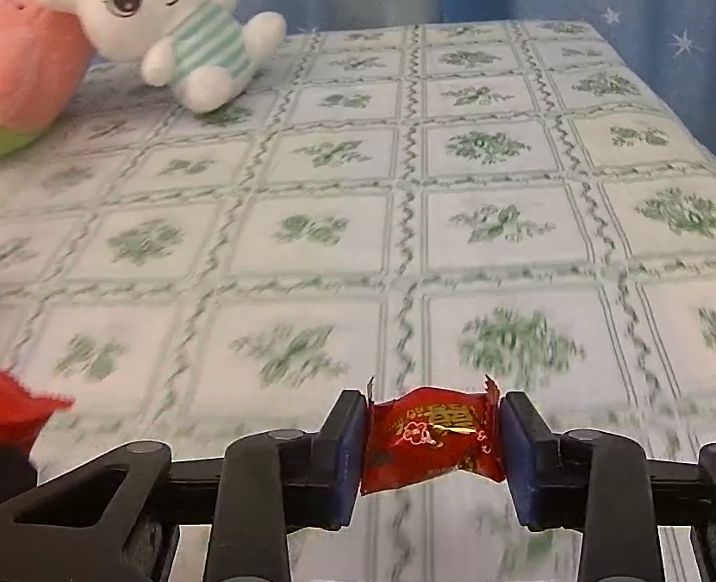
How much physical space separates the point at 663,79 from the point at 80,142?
0.632m

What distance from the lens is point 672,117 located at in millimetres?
409

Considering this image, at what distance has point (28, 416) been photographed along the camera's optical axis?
15.3cm

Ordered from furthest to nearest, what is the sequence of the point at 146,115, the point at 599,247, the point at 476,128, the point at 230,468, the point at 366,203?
the point at 146,115, the point at 476,128, the point at 366,203, the point at 599,247, the point at 230,468

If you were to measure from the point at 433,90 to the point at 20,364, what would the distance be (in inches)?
13.96

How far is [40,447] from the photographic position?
254 mm

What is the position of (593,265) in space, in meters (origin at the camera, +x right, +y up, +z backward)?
(0.114, 0.012, -0.298)

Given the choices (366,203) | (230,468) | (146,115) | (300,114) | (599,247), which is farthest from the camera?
(146,115)

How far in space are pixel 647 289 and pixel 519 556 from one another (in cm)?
15.0

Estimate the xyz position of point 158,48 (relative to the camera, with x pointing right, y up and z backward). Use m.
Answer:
(-0.157, 0.182, -0.455)

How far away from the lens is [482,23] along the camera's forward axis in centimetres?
61.4

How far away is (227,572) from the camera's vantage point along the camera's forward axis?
0.064 meters

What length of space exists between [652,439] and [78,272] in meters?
0.305

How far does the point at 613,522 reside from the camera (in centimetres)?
7.0

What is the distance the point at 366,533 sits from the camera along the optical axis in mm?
211

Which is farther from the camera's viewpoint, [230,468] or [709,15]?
[709,15]

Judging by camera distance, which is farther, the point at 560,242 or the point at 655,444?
the point at 560,242

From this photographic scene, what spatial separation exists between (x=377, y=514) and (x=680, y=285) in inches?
7.04

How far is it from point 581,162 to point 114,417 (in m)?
0.296

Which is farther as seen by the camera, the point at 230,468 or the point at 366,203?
the point at 366,203

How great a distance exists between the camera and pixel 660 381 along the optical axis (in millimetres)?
240

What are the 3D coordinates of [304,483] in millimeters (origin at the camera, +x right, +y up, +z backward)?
(-8, -29, -94)

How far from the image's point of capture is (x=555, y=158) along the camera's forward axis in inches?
14.95
